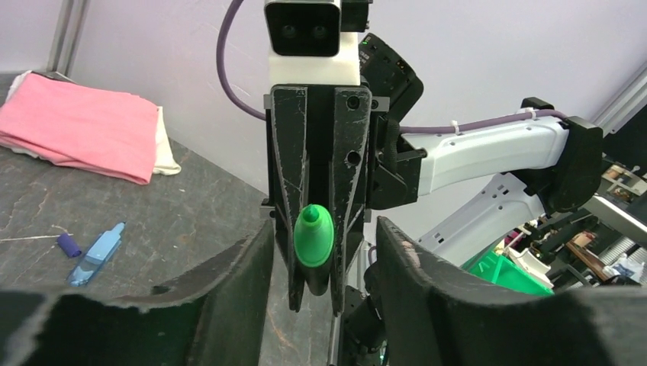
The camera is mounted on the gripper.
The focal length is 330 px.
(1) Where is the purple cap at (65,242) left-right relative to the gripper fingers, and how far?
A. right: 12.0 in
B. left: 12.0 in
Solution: B.
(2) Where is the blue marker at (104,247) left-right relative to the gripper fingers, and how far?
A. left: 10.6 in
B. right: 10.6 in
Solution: A.
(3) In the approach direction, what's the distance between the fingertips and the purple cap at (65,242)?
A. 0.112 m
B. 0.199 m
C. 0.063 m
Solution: A.
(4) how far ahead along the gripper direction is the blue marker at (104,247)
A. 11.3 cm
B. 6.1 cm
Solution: A.
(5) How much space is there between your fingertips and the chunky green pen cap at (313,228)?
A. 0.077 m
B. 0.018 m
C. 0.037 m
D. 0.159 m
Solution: B.
